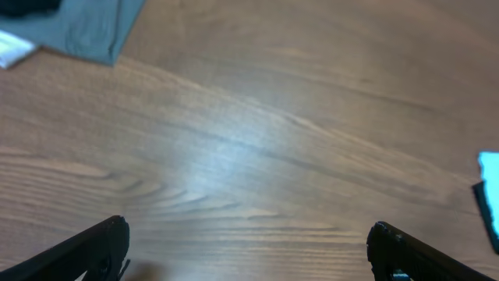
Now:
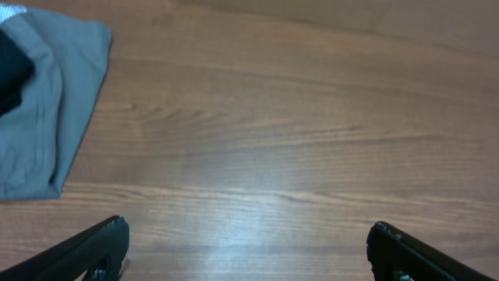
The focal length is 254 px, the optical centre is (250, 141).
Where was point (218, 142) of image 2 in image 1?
[248, 58]
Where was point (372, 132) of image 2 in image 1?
[378, 88]
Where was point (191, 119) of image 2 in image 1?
[229, 30]
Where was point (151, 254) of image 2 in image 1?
[178, 130]
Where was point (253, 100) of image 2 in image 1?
[286, 29]
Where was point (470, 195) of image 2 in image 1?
[434, 161]
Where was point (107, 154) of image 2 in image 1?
[154, 41]
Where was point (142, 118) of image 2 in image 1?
[187, 17]
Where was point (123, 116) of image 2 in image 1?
[171, 11]
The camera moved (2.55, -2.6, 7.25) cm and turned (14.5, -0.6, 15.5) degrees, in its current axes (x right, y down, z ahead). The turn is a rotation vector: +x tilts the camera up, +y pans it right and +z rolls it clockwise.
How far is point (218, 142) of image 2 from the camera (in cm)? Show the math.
Same point in image 1: (248, 58)
Lens distortion: small
Without the rotation = (248, 58) rotated by (-14.5, 0.6, -15.5) degrees = (238, 127)
Parallax in x = 238 - 218 = 20 px
Pixels from centre = 238 - 250 = -12 px
Depth = (focal length * move right - pixels from centre * move ahead) / parallax = (254 * 2.55 - (-12) * 7.25) / 20 = (647.7 - (-87)) / 20 = 734.7 / 20 = 36.7 cm
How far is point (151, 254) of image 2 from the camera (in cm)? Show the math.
Same point in image 1: (178, 130)
Lens distortion: small
Without the rotation = (178, 130) rotated by (-14.5, 0.6, -15.5) degrees = (187, 214)
Parallax in y = 214 - 254 = -40 px
Pixels from centre = 214 - 141 = 73 px
Depth = (focal length * move down - pixels from centre * move ahead) / parallax = (254 * (-2.6) - 73 * 7.25) / (-40) = (-660.4 - 529.25) / (-40) = -1189.65 / (-40) = 29.7 cm
